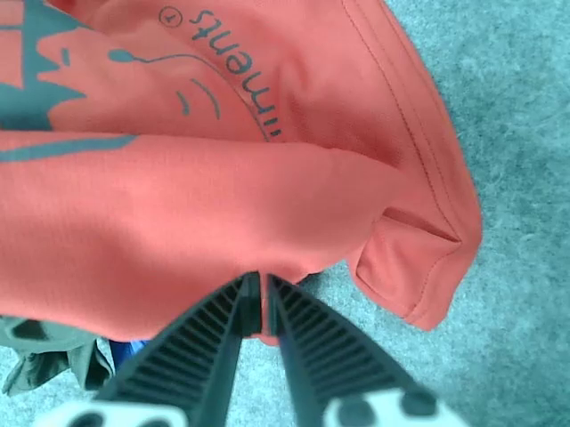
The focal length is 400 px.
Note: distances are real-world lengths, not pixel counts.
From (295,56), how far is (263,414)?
0.639 feet

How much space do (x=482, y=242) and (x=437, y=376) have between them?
0.080m

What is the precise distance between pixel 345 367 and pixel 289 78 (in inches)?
5.58

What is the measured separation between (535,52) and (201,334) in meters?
0.210

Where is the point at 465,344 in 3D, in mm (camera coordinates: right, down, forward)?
(103, 73, 224)

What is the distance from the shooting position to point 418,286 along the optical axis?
0.200 metres

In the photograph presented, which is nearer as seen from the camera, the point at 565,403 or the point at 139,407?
the point at 139,407

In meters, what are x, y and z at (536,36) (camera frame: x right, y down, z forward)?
(0.129, -0.087, 0.201)

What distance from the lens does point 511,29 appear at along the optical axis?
20.1cm

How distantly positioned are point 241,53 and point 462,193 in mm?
128

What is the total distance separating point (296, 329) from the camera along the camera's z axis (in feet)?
0.338

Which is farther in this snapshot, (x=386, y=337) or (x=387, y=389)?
(x=386, y=337)

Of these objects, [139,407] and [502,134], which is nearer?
[139,407]

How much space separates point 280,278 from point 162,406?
5.3 cm

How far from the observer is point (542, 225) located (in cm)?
20.9

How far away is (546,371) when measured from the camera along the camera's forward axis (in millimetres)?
225

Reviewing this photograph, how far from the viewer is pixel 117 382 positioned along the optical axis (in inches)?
3.28

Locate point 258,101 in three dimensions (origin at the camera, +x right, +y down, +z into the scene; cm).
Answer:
(-0.9, -5.2, 19.1)

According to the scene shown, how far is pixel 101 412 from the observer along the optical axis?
7.3 centimetres

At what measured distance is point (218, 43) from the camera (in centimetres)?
19.9

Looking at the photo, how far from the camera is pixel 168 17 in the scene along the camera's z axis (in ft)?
0.655
